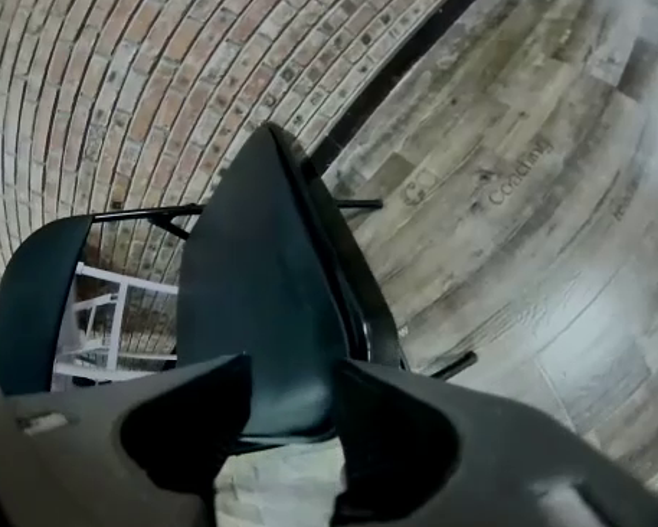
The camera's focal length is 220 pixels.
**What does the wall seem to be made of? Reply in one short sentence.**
The wall seems to be made of bricks.

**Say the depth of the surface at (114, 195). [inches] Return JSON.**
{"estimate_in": 18.4}

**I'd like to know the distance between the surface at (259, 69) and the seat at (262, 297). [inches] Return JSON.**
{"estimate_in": 24.8}

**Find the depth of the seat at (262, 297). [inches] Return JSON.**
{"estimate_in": 6.0}

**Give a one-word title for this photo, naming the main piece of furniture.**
Chair

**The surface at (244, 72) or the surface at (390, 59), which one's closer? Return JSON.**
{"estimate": "surface at (244, 72)"}

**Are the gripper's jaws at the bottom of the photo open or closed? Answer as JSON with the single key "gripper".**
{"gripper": "open"}

